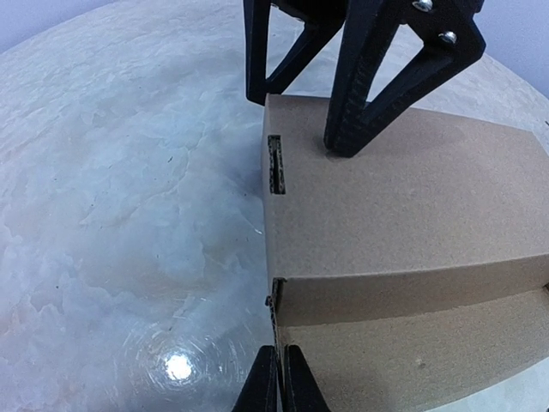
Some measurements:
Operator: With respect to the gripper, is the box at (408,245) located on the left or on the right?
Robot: right
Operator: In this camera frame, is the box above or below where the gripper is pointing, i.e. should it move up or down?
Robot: up
